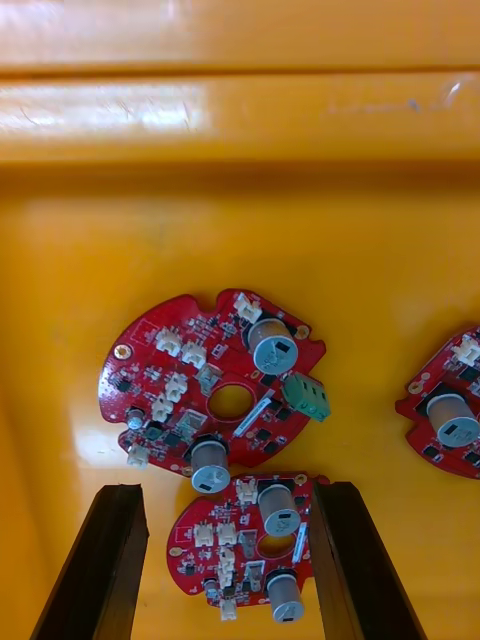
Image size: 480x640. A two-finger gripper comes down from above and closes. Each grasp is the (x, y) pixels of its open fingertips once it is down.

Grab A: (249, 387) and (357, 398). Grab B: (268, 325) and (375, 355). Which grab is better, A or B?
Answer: A

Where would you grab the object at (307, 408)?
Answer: [[286, 419], [326, 361]]

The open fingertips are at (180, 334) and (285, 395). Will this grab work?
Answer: No

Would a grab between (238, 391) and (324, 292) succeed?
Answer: Yes

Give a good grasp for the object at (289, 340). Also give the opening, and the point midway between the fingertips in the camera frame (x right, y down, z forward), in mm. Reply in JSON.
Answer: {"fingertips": [[229, 368], [289, 292]], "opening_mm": 38, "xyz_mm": [10, 8, 147]}

